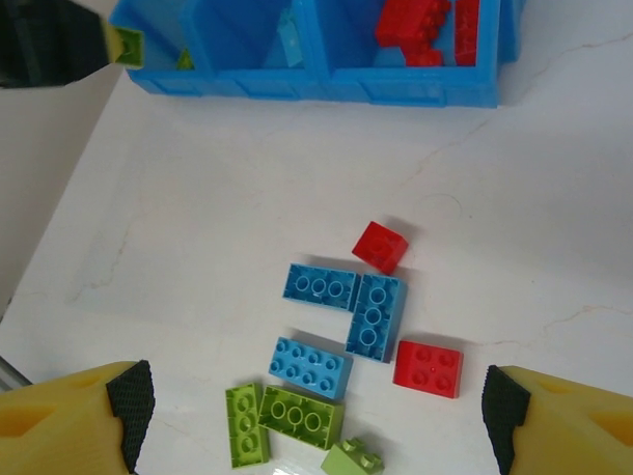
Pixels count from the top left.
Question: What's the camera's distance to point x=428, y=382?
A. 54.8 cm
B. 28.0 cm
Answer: B

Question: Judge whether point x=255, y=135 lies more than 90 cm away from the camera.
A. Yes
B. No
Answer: B

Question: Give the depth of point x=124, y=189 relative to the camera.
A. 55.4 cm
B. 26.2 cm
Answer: A

